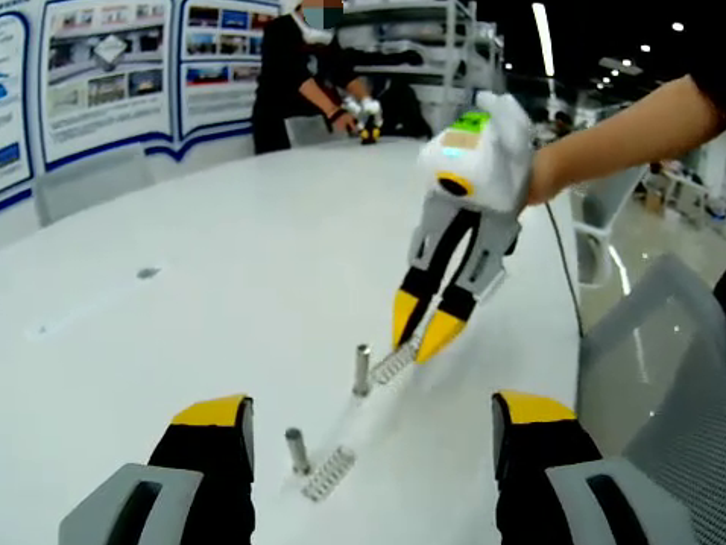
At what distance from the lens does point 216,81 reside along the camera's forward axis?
1899mm

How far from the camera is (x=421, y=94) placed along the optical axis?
235.8 cm

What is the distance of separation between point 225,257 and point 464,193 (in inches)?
16.46

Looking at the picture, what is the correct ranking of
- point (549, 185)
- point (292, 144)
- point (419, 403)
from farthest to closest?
point (292, 144), point (419, 403), point (549, 185)

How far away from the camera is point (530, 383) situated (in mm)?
296

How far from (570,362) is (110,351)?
548 mm

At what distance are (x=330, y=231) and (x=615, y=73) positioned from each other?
573.6 centimetres

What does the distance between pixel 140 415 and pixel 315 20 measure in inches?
60.87

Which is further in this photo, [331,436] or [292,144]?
[292,144]

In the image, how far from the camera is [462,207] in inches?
9.46

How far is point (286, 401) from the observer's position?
0.912ft

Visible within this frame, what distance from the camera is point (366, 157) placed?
1.23 metres

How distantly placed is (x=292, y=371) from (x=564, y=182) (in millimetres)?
315

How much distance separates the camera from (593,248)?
42.15 inches

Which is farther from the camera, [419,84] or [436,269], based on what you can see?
[419,84]

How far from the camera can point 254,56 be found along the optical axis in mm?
2058

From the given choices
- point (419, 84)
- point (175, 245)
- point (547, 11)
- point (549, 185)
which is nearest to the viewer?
point (549, 185)

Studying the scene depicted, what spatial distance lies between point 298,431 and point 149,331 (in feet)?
0.86

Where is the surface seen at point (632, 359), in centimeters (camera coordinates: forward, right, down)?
(25.3, 29.5, 10.3)

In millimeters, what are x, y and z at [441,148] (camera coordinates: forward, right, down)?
(190, 50, -79)

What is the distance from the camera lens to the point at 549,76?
369.6cm

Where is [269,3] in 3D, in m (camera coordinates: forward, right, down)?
(1.895, -0.794, -2.207)

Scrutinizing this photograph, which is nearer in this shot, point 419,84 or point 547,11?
point 419,84
